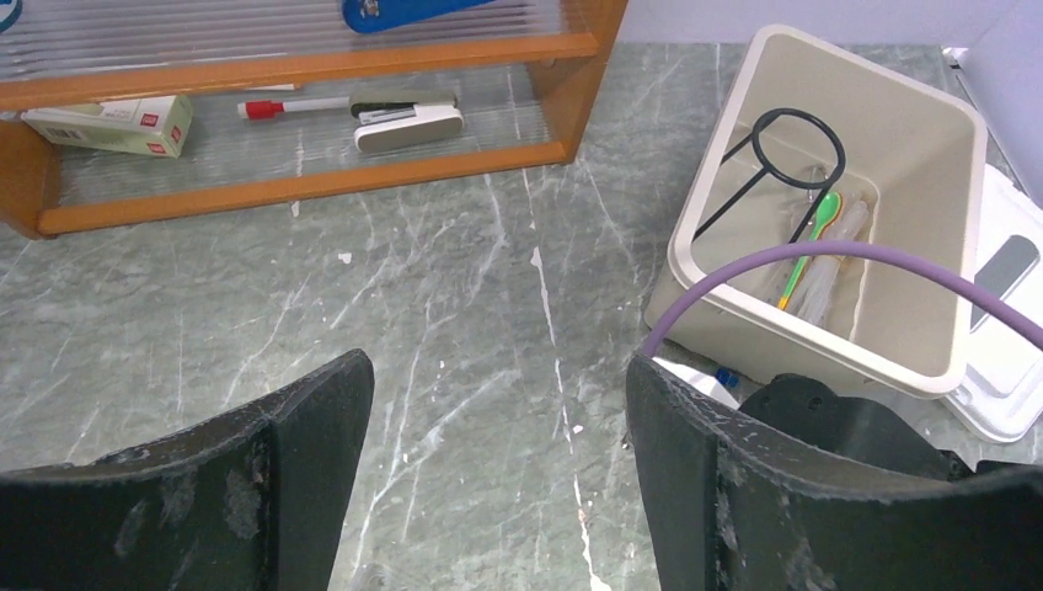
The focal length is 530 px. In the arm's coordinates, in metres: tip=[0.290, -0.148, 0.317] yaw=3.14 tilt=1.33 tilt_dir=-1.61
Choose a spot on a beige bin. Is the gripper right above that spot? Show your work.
Beige bin: pixel (888, 339)
Where the gripper would land: (459, 483)
Offset right in the image: about 0.338 m
Offset up in the image: about 0.108 m
Image right, in the arm's axes = (cos(yaw), sin(yaw)) = (cos(3.14), sin(3.14)) = (-1.000, 0.002)
Image up, in the arm's axes = (-sin(yaw), cos(yaw)) = (-0.002, -1.000)
Move = offset right * image right + offset up * image up = 0.338 * (-1.000, 0.002) + 0.108 * (-0.002, -1.000) = (-0.338, -0.107) m
New position = tip + move = (0.290, -0.148) + (-0.338, -0.107) = (-0.048, -0.255) m
Length of the move = sqrt((-0.338)^2 + (-0.107)^2) = 0.355 m
Lined up (within 0.02 m)? 0.355 >= 0.02, so no
